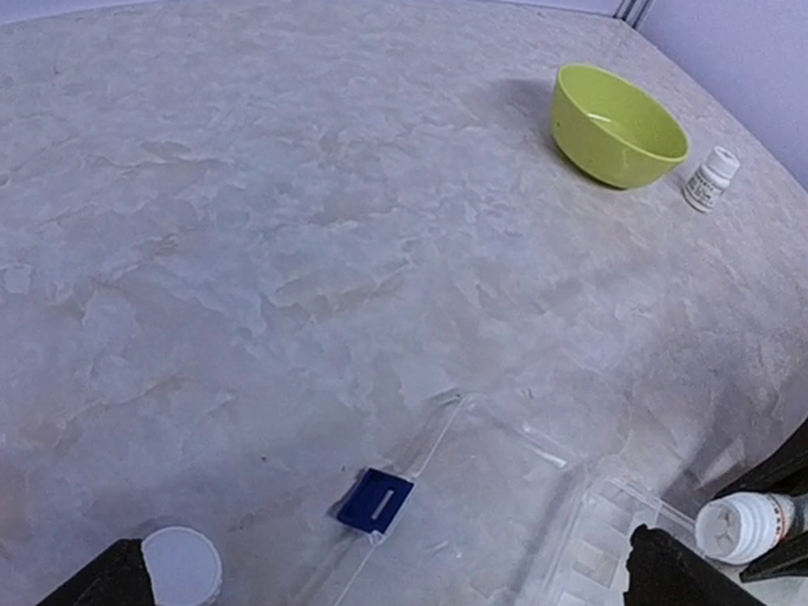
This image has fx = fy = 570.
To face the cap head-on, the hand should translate 6.6 cm left and 6.4 cm down.
